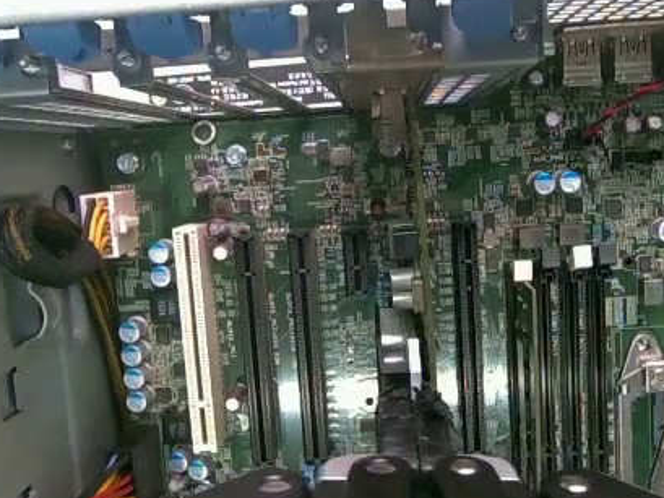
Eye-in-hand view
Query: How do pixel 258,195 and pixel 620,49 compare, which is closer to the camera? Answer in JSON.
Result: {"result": "pixel 620,49"}
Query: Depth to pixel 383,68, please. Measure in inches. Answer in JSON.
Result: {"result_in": 5.0}
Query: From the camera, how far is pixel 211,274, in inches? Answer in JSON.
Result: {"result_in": 9.8}
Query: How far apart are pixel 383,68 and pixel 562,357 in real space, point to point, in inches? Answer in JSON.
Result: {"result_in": 6.2}
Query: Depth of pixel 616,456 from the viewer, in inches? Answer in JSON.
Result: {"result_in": 9.6}
